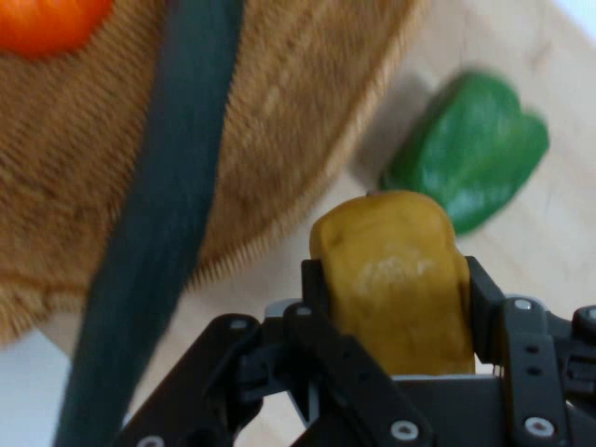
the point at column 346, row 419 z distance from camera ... 10cm.
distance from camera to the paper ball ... Not found.
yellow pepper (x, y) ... column 397, row 278
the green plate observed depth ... Not visible.
